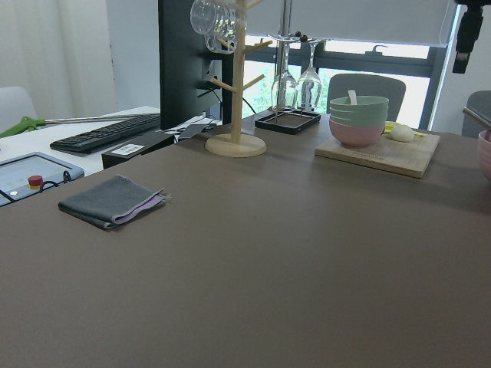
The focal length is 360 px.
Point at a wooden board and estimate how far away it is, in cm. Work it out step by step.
Location: (400, 157)
Edge pixels: (331, 157), (432, 156)
Size in the image = √((432 − 331)² + (157 − 156)²) = 101 px
Real size ≈ 23.6 cm
Depth = focal length × real size ÷ size in the image = 360 × 23.6 ÷ 101 = 84.1 cm
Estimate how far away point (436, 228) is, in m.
0.56
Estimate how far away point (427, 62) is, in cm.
224.1
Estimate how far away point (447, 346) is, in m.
0.35
